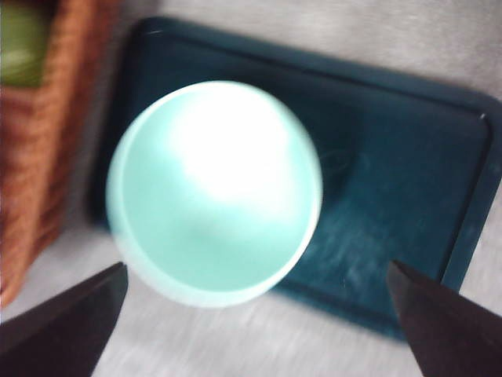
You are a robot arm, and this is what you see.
how far left or right do the fingers have to go to be in line with the green fruit at pixel (x=25, y=21)
Tell me briefly.
0.146 meters left, more or less.

Find which of the brown wicker basket at pixel (x=39, y=133) and the mint-green bowl at pixel (x=215, y=184) is closer to the robot's fingertips. Answer in a sentence.
The answer is the mint-green bowl.

tell me up or down in the wrist image to point at the green fruit at pixel (x=25, y=21)
Tell me briefly.
Direction: up.

would 0.057 meters of forward travel leave the gripper short of the green fruit at pixel (x=25, y=21)
Yes

